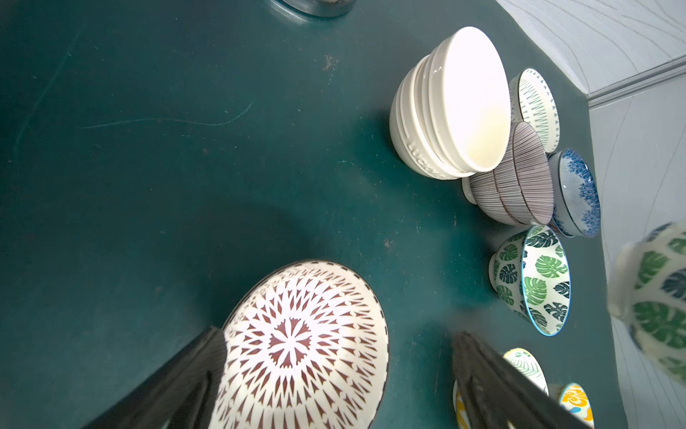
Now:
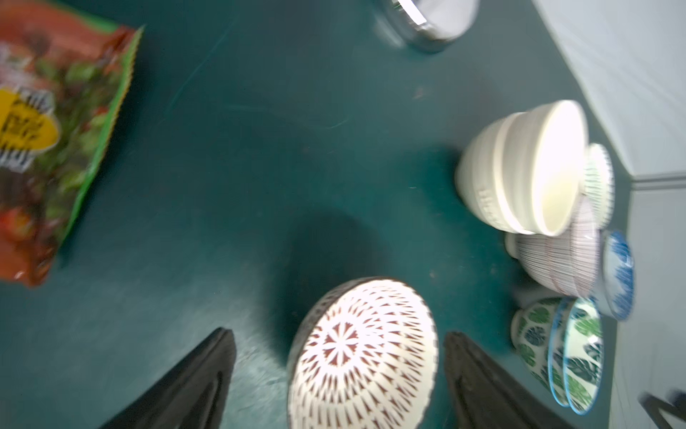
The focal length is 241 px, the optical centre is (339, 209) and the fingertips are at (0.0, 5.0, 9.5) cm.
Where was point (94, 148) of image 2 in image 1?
out of view
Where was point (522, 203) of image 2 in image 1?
[446, 145]
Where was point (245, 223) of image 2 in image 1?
[147, 245]
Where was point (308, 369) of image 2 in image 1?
[253, 379]
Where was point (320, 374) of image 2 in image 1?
[272, 379]
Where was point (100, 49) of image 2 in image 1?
out of view
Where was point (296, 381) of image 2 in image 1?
[234, 397]
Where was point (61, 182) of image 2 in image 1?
out of view
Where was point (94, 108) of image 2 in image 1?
out of view
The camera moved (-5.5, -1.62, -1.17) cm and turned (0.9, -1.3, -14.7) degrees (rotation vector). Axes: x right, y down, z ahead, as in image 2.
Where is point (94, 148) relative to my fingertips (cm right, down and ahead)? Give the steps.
Match in image 1: out of view, so can't triangulate
Depth ~ 11.2 cm
Right of the camera ~ -11.5 cm
Down from the camera ~ -2.6 cm
Offset = (right, down, depth) - fingertips = (-11.5, -2.6, 11.2) - (0.0, 5.0, 9.5) = (-11.5, -7.6, 1.7) cm
Between the fingers? no
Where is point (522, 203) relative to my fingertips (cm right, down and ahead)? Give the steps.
Match in image 1: (446, 145)
Lens distortion: small
Without the rotation = (446, 145) rotated by (-0.9, 1.3, 14.7) degrees = (465, 178)
Parallax in x = 465 - 522 = -57 px
Pixels from centre = 465 - 339 = 126 px
Depth = (focal length * move right - pixels from centre * move ahead) / parallax = (241 * (-5.5) - 126 * (-1.17)) / (-57) = (-1325.5 - (-147.42)) / (-57) = -1178.08 / (-57) = 20.7 cm
Right of the camera = (x - centre x) * depth / focal length = (522 - 339) * 20.7 / 241 = 15.7 cm
Down from the camera = (y - centre y) * depth / focal length = (203 - 209) * 20.7 / 241 = -0.5 cm
Offset = (right, down, depth) - fingertips = (15.7, -0.5, 20.7) - (0.0, 5.0, 9.5) = (15.7, -5.5, 11.2) cm
Between the fingers? no
